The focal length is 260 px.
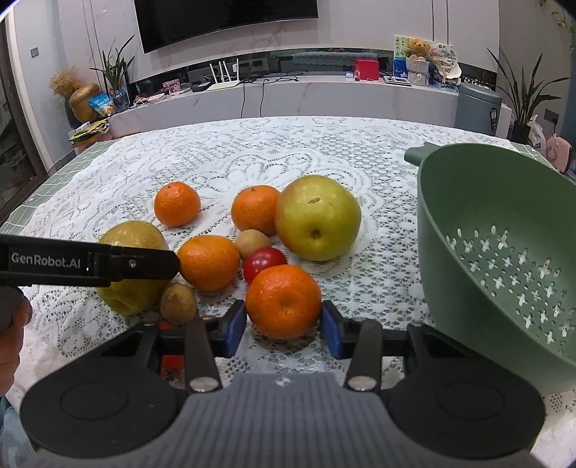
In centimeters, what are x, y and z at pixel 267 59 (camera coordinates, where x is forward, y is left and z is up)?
(146.6, 10.6, 119.2)

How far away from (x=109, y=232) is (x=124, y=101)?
2183mm

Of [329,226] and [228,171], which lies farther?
[228,171]

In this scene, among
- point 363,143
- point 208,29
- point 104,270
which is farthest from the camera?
point 208,29

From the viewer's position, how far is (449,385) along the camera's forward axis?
1.94 inches

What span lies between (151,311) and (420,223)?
0.189m

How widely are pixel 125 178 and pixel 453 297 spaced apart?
1.466 ft

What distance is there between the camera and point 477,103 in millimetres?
933

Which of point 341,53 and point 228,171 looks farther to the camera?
point 341,53

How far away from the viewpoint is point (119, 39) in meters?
1.344

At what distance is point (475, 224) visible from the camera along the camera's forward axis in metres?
0.196

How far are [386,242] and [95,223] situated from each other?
0.343 m

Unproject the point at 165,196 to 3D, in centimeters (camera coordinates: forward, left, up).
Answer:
(23.9, 11.3, 4.4)

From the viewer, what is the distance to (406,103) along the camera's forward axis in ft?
4.063

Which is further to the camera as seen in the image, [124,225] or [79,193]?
[79,193]

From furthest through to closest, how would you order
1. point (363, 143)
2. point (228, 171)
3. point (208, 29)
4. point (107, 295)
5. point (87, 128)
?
point (87, 128), point (208, 29), point (363, 143), point (228, 171), point (107, 295)

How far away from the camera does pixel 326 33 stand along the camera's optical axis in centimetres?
126.2

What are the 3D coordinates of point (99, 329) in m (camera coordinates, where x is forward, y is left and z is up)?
(0.174, 0.150, -0.071)

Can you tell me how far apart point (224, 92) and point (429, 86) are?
1.219 meters

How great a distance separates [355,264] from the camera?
201 millimetres

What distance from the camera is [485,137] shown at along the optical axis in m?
0.383

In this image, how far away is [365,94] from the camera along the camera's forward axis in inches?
49.98

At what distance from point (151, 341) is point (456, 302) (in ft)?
0.389
